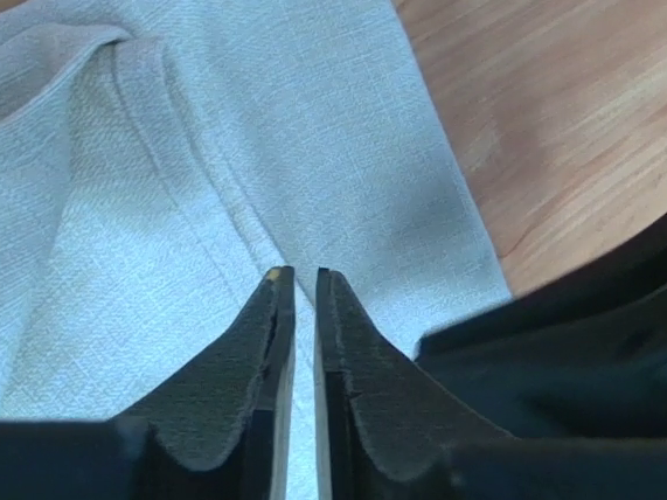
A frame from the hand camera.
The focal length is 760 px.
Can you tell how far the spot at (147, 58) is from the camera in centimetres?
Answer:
17.9 centimeters.
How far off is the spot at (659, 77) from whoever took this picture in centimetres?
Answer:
30.9 centimeters.
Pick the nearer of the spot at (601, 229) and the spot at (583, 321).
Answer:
The spot at (583, 321).
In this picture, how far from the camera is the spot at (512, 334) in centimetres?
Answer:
19.9 centimeters.
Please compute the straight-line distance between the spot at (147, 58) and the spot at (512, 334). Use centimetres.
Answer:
11.5 centimeters.
